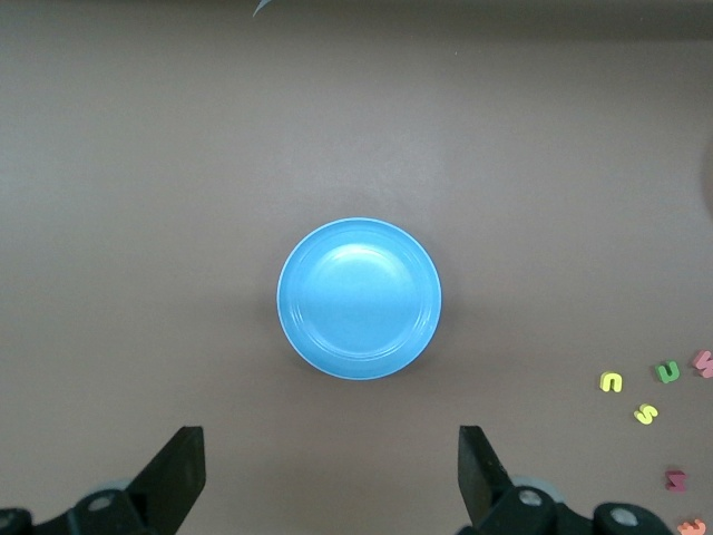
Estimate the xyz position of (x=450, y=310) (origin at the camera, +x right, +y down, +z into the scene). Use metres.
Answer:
(0.114, 0.048, 0.543)

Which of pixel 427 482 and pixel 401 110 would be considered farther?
pixel 427 482

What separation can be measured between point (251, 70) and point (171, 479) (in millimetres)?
505

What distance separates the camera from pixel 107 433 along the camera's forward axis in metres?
0.57

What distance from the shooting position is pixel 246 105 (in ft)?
1.72

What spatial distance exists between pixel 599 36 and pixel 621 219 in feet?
0.72

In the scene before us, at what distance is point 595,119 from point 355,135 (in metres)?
0.29

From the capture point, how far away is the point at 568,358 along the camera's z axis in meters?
0.55

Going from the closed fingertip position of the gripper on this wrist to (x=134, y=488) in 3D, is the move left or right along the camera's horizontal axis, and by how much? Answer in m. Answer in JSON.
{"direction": "left", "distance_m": 0.051}

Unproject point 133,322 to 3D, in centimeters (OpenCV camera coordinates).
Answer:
(-29.2, 6.5, 55.2)

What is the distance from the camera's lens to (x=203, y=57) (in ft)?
1.70

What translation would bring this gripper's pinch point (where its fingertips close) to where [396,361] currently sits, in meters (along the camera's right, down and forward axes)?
(0.055, 0.047, 0.366)

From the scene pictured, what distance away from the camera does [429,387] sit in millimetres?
552

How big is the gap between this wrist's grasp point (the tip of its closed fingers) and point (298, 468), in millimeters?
453

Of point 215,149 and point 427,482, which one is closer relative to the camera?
point 215,149

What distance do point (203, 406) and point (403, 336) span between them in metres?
0.28

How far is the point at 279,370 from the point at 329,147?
0.29 metres

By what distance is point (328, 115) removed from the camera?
0.52 meters

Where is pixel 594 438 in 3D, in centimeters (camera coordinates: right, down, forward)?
(30.4, 21.6, 55.6)

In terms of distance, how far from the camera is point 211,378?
0.56 metres

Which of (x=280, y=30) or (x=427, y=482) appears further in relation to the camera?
(x=427, y=482)

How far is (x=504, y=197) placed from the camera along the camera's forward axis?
52.9 cm

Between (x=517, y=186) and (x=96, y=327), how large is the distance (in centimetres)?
56.2

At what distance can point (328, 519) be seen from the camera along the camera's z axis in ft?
1.88

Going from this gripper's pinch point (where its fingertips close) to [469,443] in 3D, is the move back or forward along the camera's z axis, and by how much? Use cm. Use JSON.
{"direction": "back", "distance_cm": 2.8}
